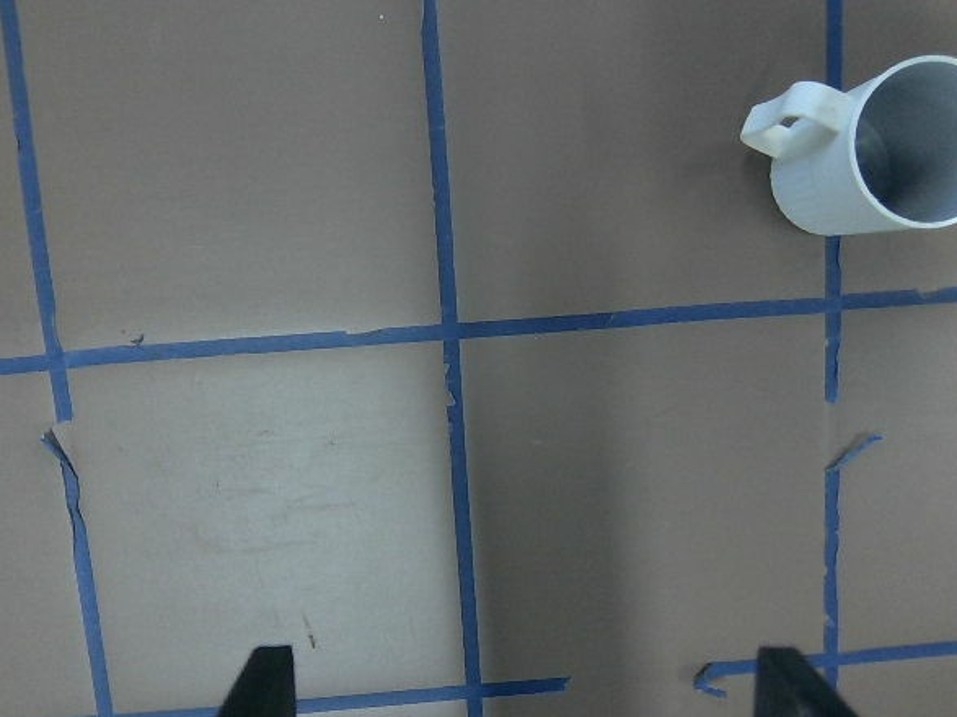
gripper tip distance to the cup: 43 centimeters
